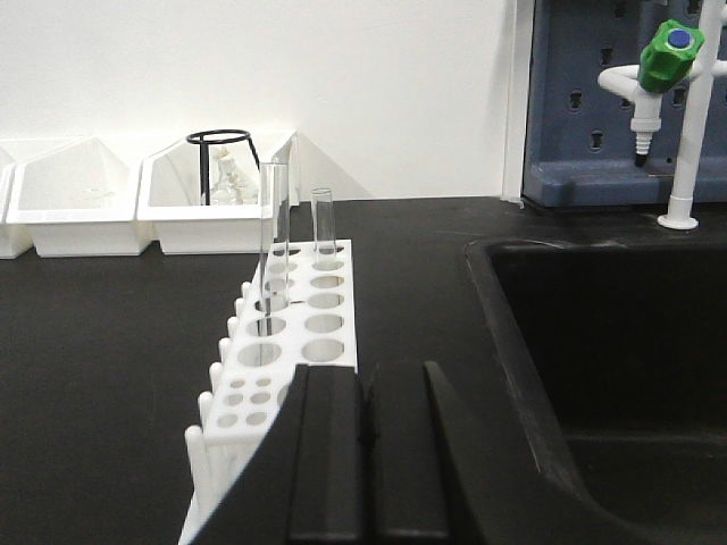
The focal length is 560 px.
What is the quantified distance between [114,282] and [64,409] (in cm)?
22.9

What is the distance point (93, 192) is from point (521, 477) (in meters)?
0.857

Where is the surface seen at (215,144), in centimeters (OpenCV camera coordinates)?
(-18.5, -13.8, 71.1)

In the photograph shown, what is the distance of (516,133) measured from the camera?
2.669 feet

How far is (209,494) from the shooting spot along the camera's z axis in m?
0.285

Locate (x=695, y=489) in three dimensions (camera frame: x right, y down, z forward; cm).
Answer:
(38.2, 27.1, 65.4)

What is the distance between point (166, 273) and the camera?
0.642 m

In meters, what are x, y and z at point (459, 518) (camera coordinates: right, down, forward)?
(0.012, 0.034, 0.073)

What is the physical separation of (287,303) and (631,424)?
57.7cm

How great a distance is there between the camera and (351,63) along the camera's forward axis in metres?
0.802

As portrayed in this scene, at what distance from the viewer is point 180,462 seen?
1.183 feet

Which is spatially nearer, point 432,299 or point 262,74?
point 432,299

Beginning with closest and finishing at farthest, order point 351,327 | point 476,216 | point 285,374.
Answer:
1. point 285,374
2. point 351,327
3. point 476,216

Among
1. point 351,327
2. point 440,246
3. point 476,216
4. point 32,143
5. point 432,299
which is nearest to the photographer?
point 351,327

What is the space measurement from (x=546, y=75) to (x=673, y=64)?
320 mm

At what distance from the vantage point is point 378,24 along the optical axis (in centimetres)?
78.2

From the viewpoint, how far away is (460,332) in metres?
0.499

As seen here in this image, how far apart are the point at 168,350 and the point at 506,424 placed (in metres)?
0.286

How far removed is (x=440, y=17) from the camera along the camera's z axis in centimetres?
77.6

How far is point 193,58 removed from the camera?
2.654 feet

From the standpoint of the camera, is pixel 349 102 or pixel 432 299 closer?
pixel 432 299

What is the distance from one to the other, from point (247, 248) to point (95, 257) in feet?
0.611
